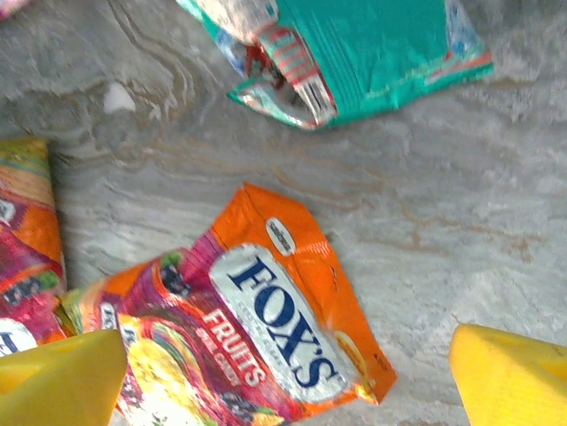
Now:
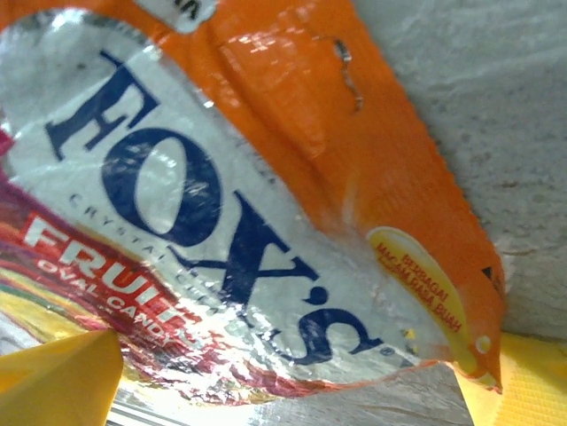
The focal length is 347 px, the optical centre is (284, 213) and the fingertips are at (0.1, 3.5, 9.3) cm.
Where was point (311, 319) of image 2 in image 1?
[314, 362]
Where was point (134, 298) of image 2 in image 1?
[231, 355]
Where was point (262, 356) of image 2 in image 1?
[287, 384]
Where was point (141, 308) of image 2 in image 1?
[230, 361]
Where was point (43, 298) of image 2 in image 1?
[179, 352]
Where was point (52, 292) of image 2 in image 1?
[188, 348]
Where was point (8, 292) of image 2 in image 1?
[163, 348]
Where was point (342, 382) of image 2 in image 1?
[316, 400]
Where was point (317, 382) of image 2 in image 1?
[304, 403]
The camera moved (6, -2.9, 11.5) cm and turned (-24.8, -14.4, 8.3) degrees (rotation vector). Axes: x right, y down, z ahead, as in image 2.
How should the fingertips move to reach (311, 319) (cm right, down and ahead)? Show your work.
Match in image 1: (314, 362)
Lens distortion: small
With the camera's turn undone = (314, 362) rotated by (24.8, 14.4, -8.3) degrees = (411, 195)
Parallax in y = 195 - 319 = -124 px
Pixels from centre = 195 - 213 = -18 px
Depth = (focal length * move down - pixels from centre * move ahead) / parallax = (347 * (-2.9) - (-18) * 11.5) / (-124) = (-1006.3 - (-207)) / (-124) = -799.3 / (-124) = 6.4 cm
Right of the camera = (x - centre x) * depth / focal length = (311 - 284) * 6.4 / 347 = 0.5 cm
Down from the camera = (y - centre y) * depth / focal length = (319 - 213) * 6.4 / 347 = 2.0 cm
From the fingertips = (right, down, depth) - fingertips = (0.5, 2.0, 6.4) - (0.1, 3.5, 9.3) = (0.4, -1.5, -2.9) cm
If I closed now, would that point be between the fingertips? no
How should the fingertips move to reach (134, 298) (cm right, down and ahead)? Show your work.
Match in image 1: (231, 355)
Lens distortion: small
With the camera's turn undone = (231, 355) rotated by (24.8, 14.4, -8.3) degrees = (329, 197)
Parallax in x = 329 - 134 = 195 px
Pixels from centre = 329 - 284 = 45 px
Depth = (focal length * move right - pixels from centre * move ahead) / parallax = (347 * 6 - 45 * 11.5) / 195 = (2082 - 517.5) / 195 = 1564.5 / 195 = 8.0 cm
Right of the camera = (x - centre x) * depth / focal length = (134 - 284) * 8.0 / 347 = -3.5 cm
Down from the camera = (y - centre y) * depth / focal length = (298 - 213) * 8.0 / 347 = 2.0 cm
From the fingertips = (right, down, depth) - fingertips = (-3.5, 2.0, 8.0) - (0.1, 3.5, 9.3) = (-3.6, -1.5, -1.3) cm
If I closed now, would that point be between the fingertips? no
